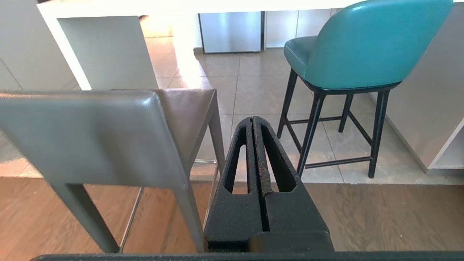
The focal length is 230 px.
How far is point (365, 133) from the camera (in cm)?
118.2
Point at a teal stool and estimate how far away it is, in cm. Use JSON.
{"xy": [362, 46], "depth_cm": 70.8}
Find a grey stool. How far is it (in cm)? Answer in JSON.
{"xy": [83, 134], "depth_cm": 46.8}
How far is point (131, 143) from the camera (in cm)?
47.1
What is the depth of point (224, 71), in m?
2.249
